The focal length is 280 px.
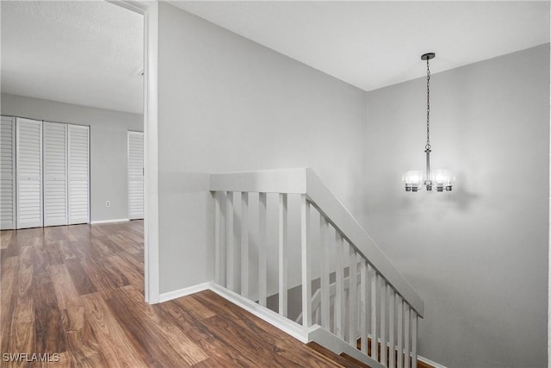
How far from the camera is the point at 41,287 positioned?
1.96 meters

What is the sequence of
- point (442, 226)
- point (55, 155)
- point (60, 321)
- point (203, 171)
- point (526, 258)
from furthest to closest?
point (55, 155), point (442, 226), point (526, 258), point (203, 171), point (60, 321)

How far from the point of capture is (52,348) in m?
1.23

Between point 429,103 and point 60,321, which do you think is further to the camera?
point 429,103

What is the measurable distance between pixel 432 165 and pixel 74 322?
11.3 ft

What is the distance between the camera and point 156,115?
1.76m

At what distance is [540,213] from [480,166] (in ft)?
2.03

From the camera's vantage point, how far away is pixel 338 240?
1.55m

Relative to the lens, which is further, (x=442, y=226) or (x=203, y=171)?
(x=442, y=226)

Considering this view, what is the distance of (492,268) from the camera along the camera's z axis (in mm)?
2727

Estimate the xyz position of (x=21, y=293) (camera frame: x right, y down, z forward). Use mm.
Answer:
(-1687, 727, 1843)

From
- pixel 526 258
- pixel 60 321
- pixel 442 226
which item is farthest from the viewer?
pixel 442 226

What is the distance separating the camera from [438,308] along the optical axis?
3.07m

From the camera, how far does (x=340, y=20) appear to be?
6.78ft

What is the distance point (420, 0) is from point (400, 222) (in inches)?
94.1

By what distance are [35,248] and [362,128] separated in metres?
4.21

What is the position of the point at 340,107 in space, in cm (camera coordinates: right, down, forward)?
(77, -91, 330)

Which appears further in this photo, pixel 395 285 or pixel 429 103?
pixel 429 103

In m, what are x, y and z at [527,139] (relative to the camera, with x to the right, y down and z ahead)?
(2.32, -0.41, 2.55)

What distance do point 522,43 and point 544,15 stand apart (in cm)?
50

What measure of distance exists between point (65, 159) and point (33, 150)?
47 cm

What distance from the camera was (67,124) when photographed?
505 centimetres

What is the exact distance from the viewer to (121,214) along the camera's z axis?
5.66 meters
